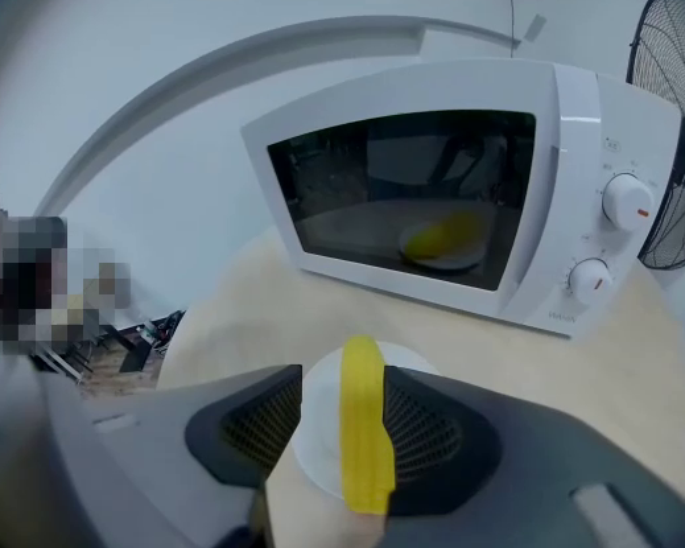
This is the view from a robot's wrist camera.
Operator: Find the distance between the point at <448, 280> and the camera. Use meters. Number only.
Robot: 0.209
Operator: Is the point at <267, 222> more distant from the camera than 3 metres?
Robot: No.
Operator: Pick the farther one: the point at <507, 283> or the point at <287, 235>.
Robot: point at <287, 235>
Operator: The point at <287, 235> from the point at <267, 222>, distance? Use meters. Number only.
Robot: 0.946
